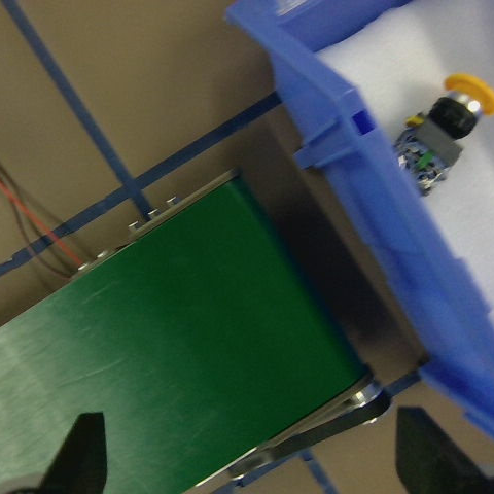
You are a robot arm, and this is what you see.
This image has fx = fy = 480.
Lining up the fingers on the yellow cap at [469, 84] means moving them 14.9 cm to the right and 14.3 cm up.
Depth-wise, along the approach, the yellow cap at [469, 84] lies in front of the fingers by 15.5 cm.
